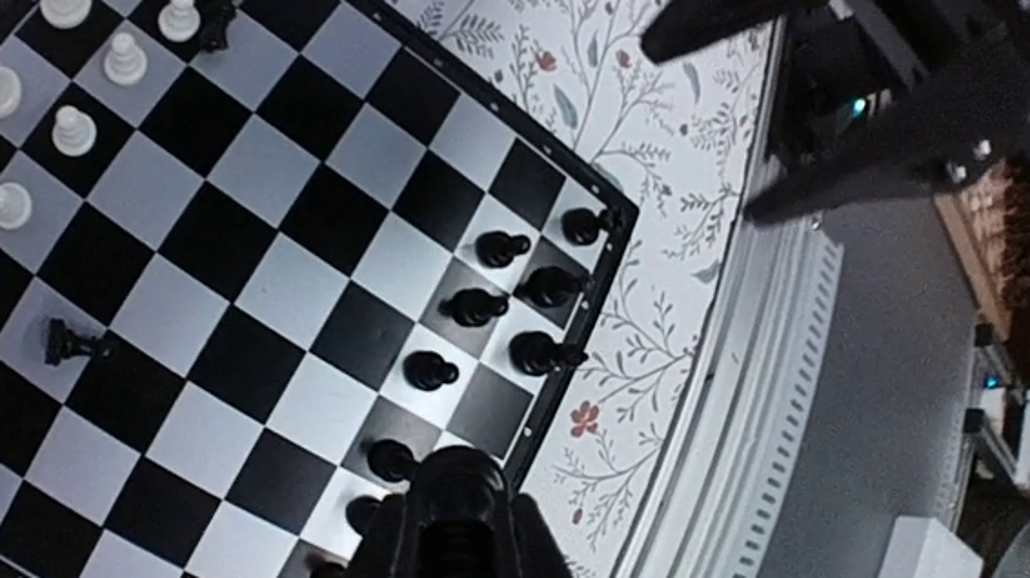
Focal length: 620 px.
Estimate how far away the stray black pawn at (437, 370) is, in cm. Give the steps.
Actual size ≈ 2.0 cm
Endpoints: (404, 370), (457, 370)
Size in pixels = 457 - 404 = 53 px
Depth = focal length × actual size / size in pixels = 620 × 2.0 / 53 = 23.4 cm
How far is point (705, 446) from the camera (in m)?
0.32
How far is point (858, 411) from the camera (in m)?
0.40
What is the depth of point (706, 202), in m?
0.35
